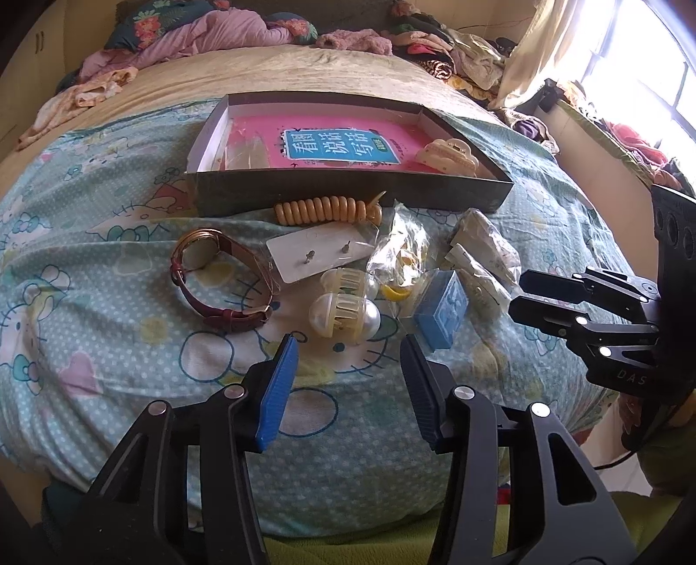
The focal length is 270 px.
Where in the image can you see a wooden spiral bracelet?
(326,210)

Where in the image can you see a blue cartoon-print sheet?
[108, 304]

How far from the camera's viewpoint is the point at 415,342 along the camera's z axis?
106 mm

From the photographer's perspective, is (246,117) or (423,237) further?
(246,117)

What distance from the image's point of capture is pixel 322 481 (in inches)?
4.29

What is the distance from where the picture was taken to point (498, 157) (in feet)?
1.24

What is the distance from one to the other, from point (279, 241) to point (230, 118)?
0.25m

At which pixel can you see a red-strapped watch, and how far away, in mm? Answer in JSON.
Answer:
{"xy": [217, 278], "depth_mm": 158}

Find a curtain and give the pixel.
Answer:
(543, 52)

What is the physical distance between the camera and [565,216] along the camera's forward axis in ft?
1.02

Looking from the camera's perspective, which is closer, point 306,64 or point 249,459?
point 249,459

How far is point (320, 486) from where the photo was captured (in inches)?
4.24

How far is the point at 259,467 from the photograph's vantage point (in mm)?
105

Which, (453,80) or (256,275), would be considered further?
(453,80)

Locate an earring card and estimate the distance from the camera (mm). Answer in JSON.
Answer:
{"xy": [317, 254], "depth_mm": 169}

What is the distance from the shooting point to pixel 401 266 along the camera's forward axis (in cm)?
16.7

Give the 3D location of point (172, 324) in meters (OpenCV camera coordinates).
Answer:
(-0.101, 0.027, 0.130)

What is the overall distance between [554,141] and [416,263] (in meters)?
1.72

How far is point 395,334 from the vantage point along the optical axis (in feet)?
0.52

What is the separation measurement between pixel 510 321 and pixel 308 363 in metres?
0.16

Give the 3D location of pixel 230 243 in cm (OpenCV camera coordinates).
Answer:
(-7.5, -2.2, 16.0)

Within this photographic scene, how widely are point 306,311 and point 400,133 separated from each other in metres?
0.30

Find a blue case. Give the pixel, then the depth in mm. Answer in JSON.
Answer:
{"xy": [442, 311], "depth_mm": 141}
